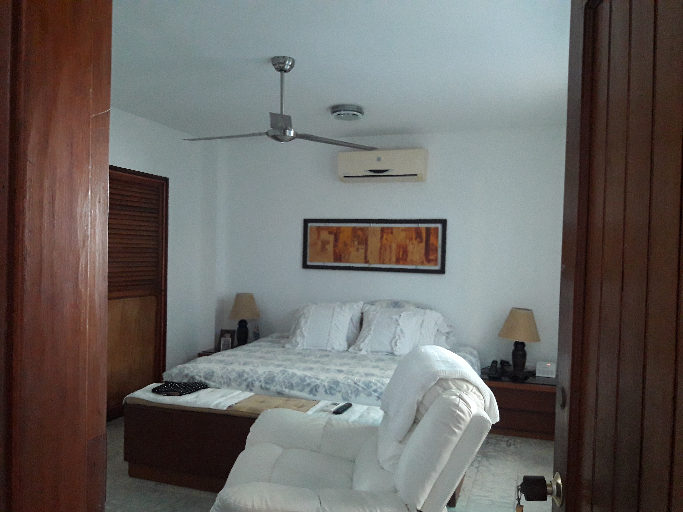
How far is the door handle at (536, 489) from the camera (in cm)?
108.0
